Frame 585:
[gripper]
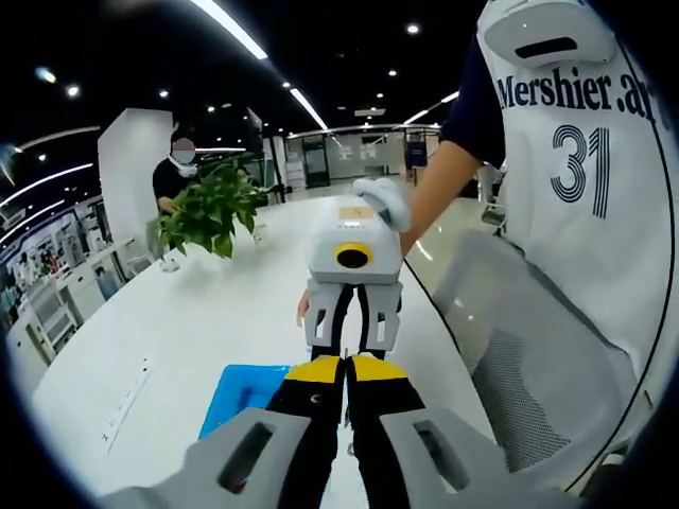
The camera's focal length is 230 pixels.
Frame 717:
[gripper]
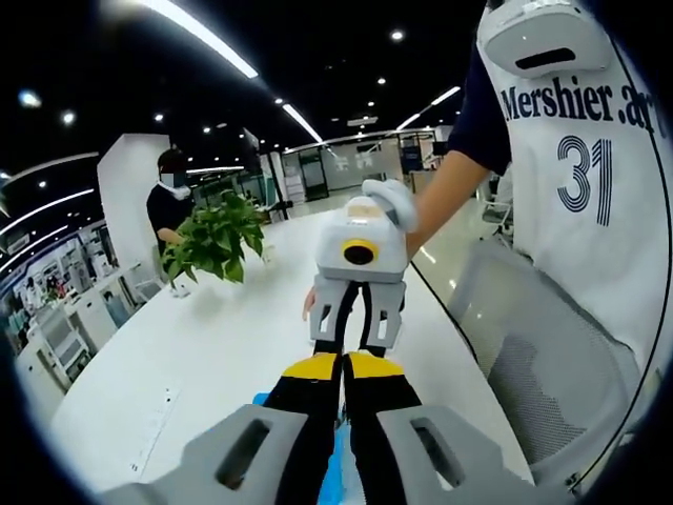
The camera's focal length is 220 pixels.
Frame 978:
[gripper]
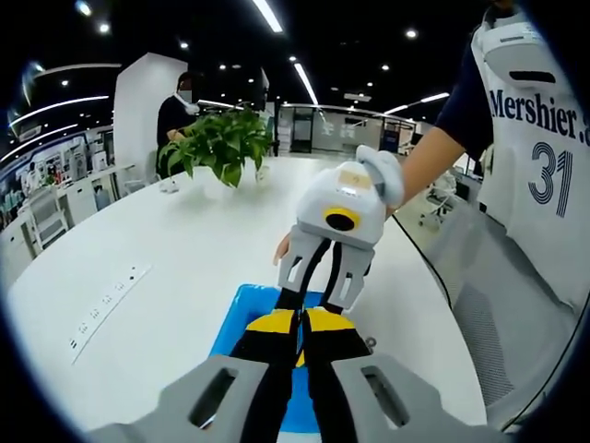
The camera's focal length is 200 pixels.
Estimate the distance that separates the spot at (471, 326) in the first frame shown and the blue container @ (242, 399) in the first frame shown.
The distance is about 395 millimeters.
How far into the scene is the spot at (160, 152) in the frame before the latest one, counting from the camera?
The camera is 2224 millimeters from the spot at (160, 152) in the frame before the latest one.
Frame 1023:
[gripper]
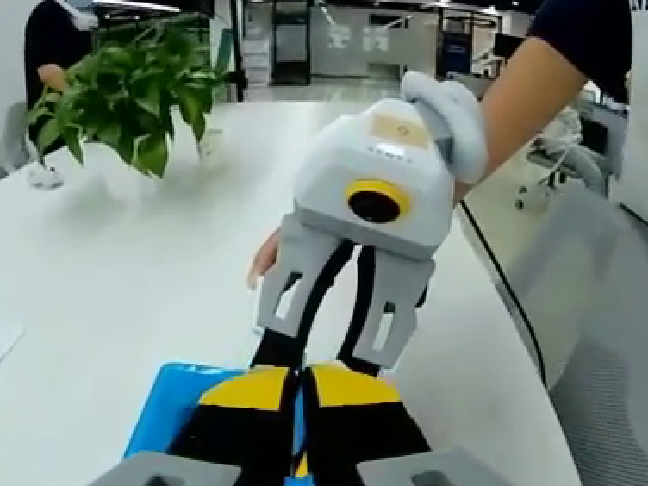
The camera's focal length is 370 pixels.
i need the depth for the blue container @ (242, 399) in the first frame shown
It's 253 millimeters away.
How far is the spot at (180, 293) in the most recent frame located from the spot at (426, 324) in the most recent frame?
Close to 291 millimeters.
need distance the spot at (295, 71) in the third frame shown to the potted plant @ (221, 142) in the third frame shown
Just about 4250 millimeters.
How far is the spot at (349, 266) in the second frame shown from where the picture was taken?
Somewhere near 182 millimeters.
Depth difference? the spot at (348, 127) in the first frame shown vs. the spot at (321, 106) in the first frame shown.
868 millimeters.
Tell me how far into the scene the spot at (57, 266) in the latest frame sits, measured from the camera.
Looks like 431 millimeters.
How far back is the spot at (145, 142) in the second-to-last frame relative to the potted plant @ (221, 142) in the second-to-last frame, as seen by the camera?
By about 1430 millimeters.
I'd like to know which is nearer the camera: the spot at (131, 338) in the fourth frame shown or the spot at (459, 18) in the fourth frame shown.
That's the spot at (131, 338) in the fourth frame shown.
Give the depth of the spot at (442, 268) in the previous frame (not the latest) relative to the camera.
327 millimeters, roughly.
